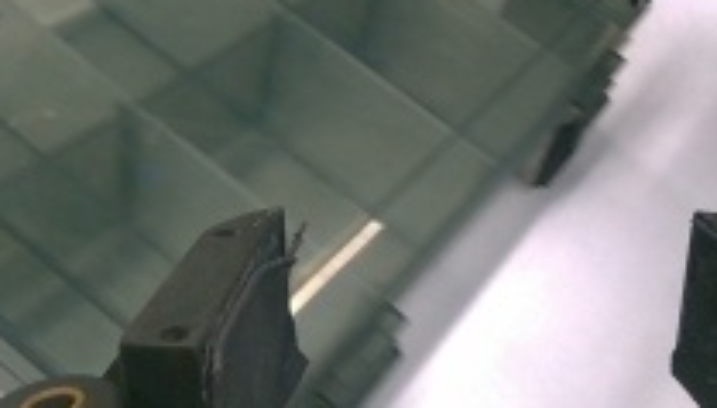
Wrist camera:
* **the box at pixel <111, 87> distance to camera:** 16 centimeters
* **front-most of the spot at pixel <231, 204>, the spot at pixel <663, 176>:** The spot at pixel <231, 204>
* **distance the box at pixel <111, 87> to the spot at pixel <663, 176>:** 18 centimeters
